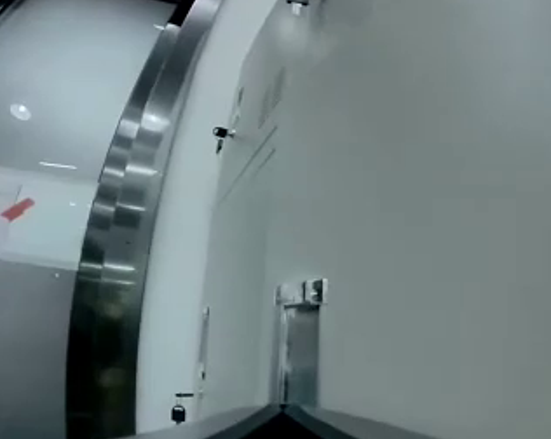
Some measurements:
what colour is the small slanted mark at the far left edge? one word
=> red
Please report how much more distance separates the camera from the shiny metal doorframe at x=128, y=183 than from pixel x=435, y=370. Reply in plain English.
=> Looks like 39.7 cm.
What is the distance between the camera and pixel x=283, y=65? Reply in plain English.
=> The depth is 32.8 cm.
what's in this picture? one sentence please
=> a close, distorted view of pale flat panels with a metal handle and keys sticking out of locks, next to a curved-looking shiny metal frame with a reflective surface beyond it.
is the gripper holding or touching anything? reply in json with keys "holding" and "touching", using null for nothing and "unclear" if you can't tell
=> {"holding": null, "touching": "unclear"}
